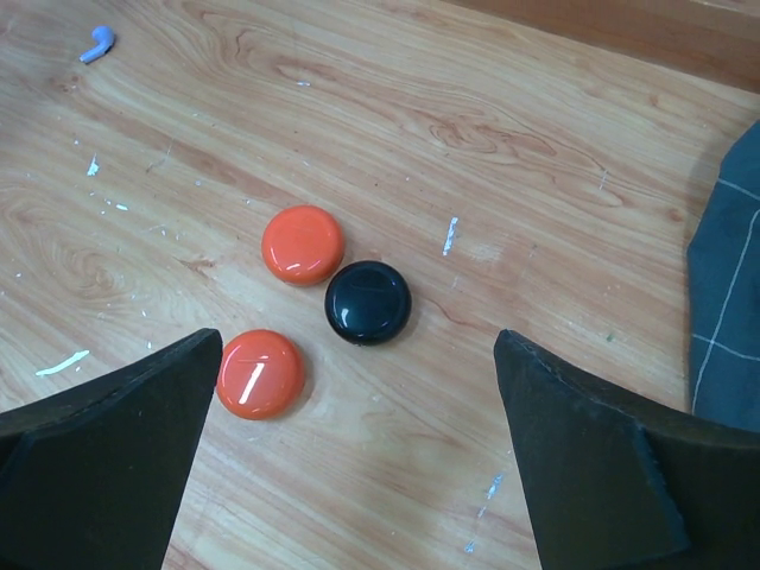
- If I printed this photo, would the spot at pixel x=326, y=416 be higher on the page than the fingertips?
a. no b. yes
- a.
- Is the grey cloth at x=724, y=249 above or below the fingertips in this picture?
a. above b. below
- a.
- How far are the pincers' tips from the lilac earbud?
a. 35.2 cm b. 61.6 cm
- a.
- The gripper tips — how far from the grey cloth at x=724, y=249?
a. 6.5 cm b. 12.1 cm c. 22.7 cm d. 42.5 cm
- c.
